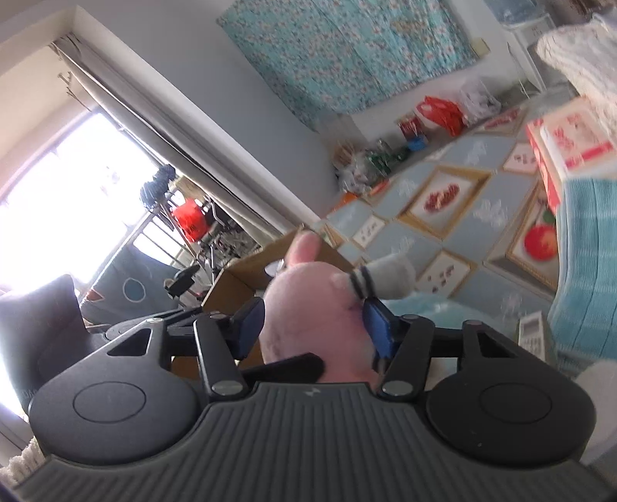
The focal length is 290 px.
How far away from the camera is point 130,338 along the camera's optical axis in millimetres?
76

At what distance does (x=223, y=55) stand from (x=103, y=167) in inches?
74.02

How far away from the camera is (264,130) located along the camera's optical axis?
5.451 feet

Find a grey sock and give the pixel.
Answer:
[380,280]

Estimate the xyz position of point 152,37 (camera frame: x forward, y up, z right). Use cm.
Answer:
(124.4, 131.9, -99.4)

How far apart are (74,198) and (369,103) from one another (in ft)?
9.257

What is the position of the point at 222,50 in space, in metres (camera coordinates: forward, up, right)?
(1.557, 1.348, -0.590)

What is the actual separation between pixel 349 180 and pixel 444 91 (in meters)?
0.834

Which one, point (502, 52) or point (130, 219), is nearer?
point (502, 52)

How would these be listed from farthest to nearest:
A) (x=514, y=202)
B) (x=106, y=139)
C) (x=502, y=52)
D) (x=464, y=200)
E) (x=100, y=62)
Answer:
(x=106, y=139)
(x=100, y=62)
(x=502, y=52)
(x=464, y=200)
(x=514, y=202)

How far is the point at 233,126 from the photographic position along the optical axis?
1524mm

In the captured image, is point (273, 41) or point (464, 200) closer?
point (464, 200)

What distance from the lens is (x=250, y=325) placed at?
11.6cm

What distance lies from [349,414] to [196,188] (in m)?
2.881

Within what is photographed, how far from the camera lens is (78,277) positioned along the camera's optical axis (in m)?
2.075

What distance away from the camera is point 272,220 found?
1773 mm

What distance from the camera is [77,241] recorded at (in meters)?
2.135

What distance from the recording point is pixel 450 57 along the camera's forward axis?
120.8 cm
